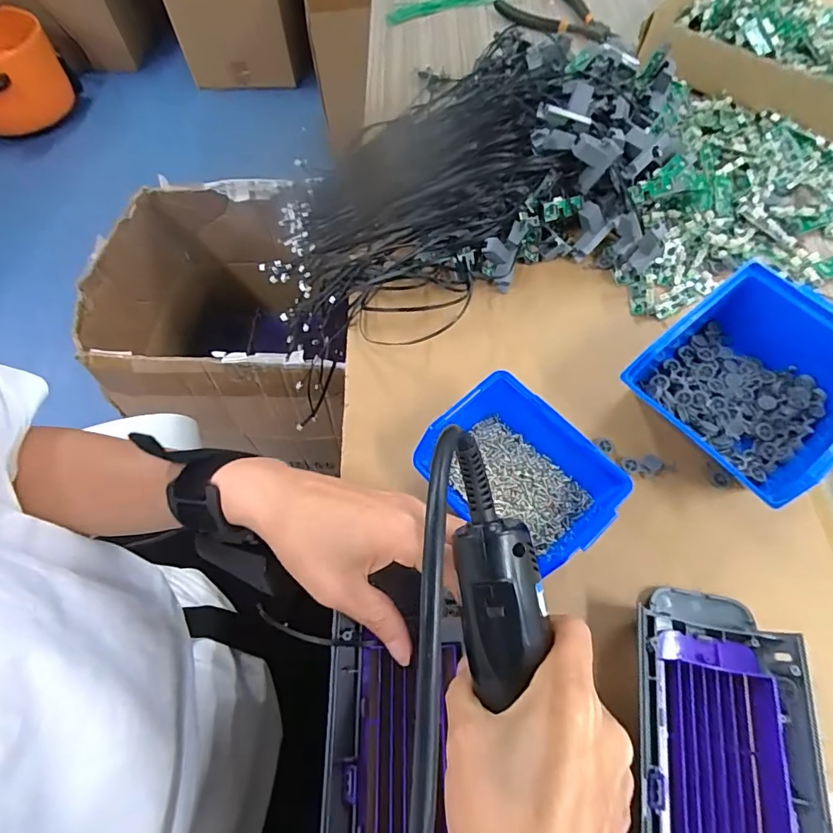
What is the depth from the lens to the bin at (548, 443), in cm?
30.6
